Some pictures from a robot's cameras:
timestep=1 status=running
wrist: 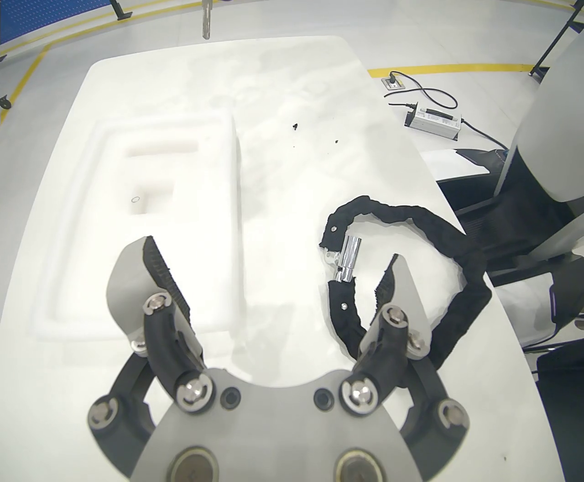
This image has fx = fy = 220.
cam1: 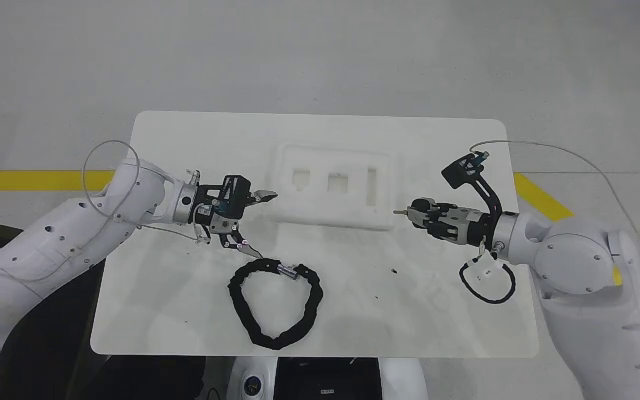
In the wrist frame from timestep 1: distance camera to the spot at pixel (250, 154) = 33.6cm
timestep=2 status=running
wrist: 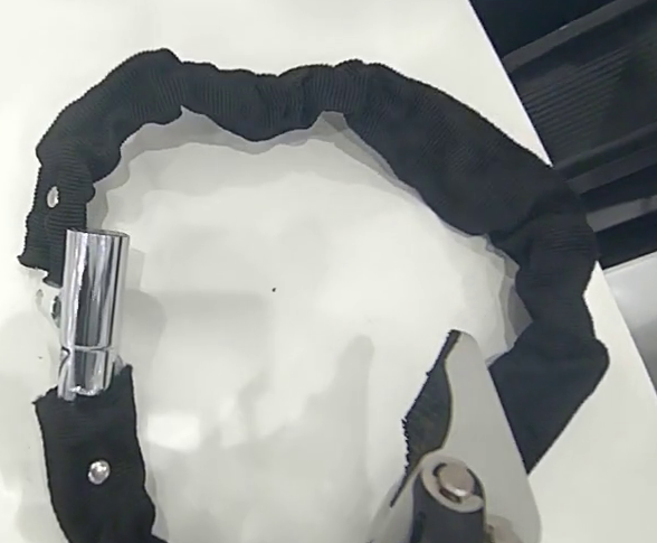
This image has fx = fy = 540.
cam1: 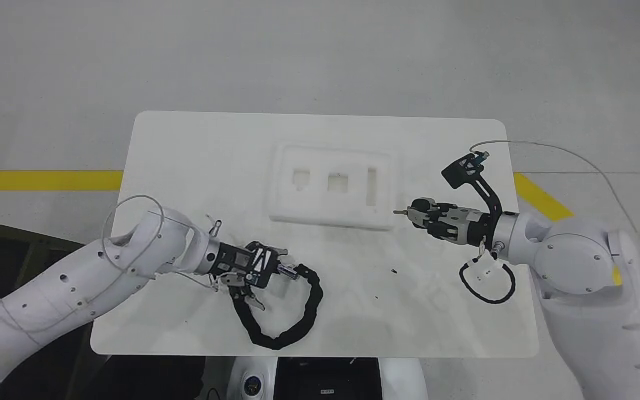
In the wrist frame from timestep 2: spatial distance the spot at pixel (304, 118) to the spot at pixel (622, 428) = 15.2cm
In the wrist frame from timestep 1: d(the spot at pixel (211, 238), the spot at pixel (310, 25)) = 236.6cm
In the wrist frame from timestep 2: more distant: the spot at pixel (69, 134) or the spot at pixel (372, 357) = the spot at pixel (372, 357)
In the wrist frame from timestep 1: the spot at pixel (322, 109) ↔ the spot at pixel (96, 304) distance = 43.3cm
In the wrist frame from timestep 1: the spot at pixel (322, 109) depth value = 38.3cm
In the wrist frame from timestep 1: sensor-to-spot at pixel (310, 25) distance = 170.6cm
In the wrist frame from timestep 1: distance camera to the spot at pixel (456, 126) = 109.9cm
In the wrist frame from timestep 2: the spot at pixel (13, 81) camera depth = 18.5cm
